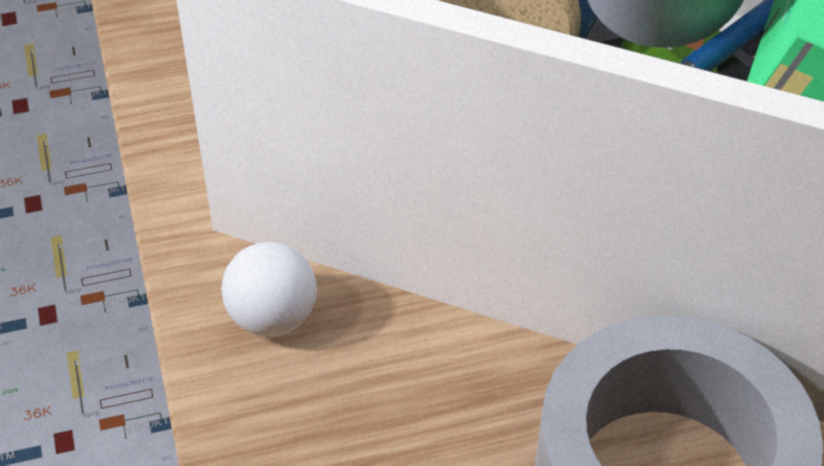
- pixel (34,90) depth (millimetres): 1873
- viewer distance to the ball seen at (269,288) (millimetres): 626
- estimated depth of pixel (199,423) (millimetres): 626
